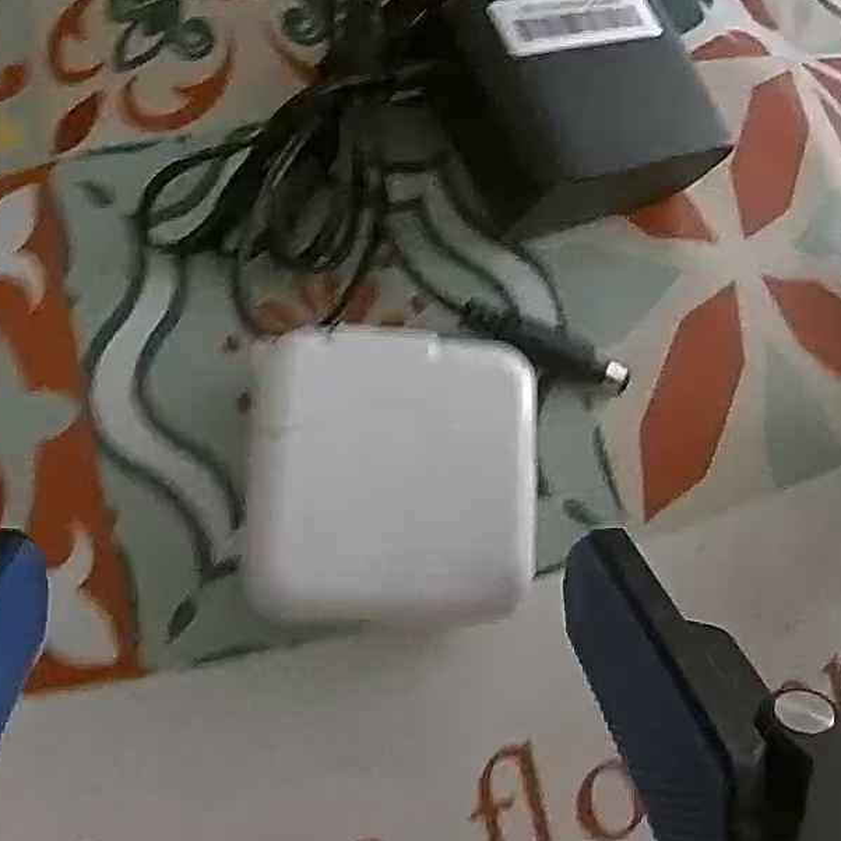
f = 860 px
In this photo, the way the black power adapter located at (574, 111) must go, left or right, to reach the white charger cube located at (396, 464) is left.
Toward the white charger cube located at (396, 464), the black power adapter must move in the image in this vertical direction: down.
